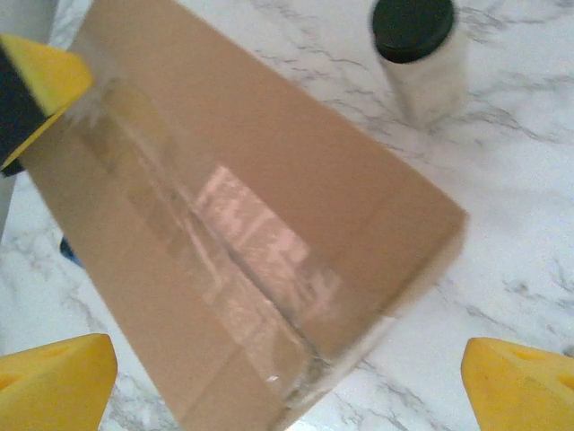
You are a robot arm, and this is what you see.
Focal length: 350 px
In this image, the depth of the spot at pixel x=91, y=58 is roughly 196 mm.
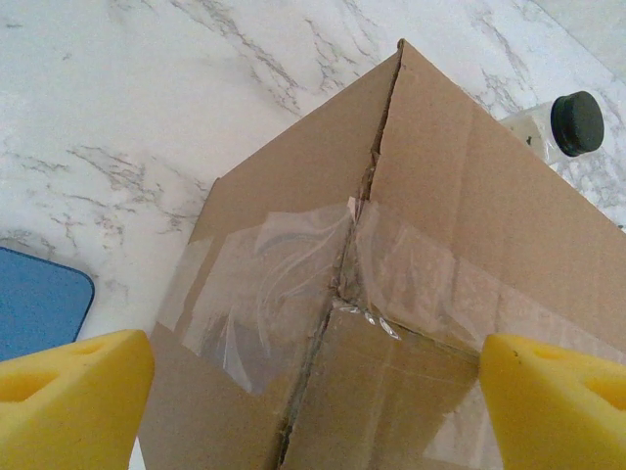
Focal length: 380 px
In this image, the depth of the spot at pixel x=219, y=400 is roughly 102 mm.
